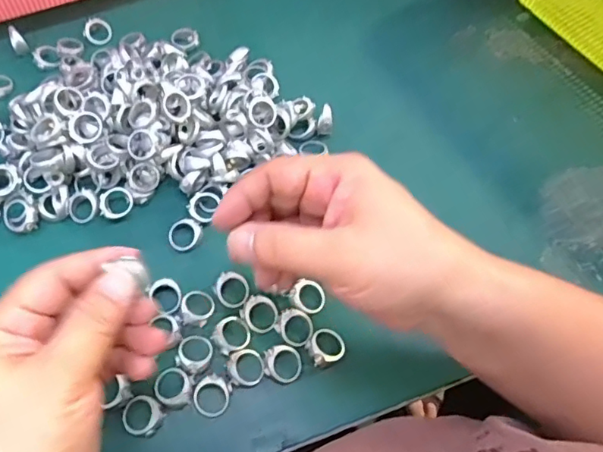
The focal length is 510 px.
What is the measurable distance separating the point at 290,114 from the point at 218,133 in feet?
0.190

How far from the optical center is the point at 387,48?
1.440 ft

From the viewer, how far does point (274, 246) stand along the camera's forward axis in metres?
0.230

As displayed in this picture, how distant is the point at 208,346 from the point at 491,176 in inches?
9.55

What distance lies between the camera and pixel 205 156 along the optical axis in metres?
0.343

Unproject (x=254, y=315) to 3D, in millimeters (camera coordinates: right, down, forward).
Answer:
(-31, 56, 321)

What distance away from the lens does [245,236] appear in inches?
9.33

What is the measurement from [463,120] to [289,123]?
0.137 metres

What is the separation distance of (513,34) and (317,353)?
33.4 centimetres

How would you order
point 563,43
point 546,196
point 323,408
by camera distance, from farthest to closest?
point 563,43 > point 546,196 > point 323,408

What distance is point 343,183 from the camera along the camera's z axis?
0.235 metres

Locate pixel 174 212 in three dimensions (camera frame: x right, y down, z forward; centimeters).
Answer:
(-8.9, -0.9, 34.5)

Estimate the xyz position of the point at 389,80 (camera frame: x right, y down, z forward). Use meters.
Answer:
(0.069, -0.117, 0.422)

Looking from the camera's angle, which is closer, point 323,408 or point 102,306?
point 102,306

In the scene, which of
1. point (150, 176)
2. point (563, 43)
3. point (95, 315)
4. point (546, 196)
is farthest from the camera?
point (563, 43)

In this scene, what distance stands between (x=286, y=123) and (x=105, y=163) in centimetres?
13.3

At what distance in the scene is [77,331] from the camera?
197mm

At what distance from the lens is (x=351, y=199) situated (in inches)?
9.15

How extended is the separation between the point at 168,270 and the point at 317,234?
0.144 meters

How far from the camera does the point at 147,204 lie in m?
0.345

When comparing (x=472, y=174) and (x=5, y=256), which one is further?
(x=472, y=174)

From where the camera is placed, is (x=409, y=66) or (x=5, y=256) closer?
(x=5, y=256)

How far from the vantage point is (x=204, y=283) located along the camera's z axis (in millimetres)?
329
